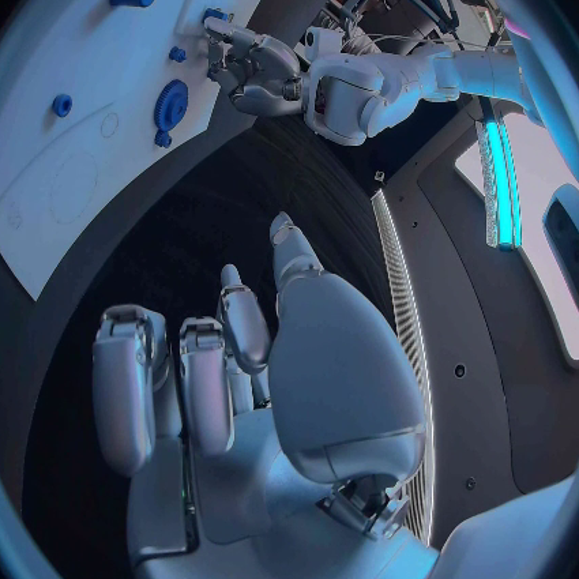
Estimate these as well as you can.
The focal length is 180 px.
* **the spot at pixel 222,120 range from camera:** 38.2 cm
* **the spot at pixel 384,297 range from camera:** 158.6 cm
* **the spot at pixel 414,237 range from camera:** 166.7 cm
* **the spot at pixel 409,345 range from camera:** 132.0 cm
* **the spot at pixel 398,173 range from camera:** 225.9 cm
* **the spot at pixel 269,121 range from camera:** 147.3 cm
